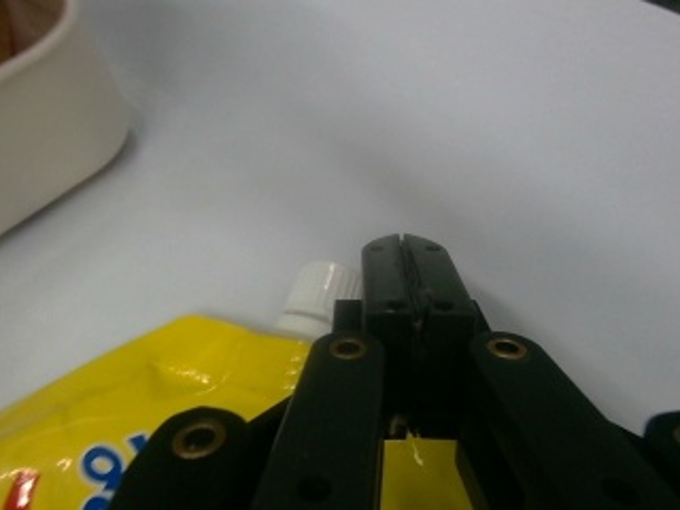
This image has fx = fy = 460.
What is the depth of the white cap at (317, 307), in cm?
9.6
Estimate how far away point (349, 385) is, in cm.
6.3
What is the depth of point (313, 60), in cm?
18.5
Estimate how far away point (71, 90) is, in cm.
12.9
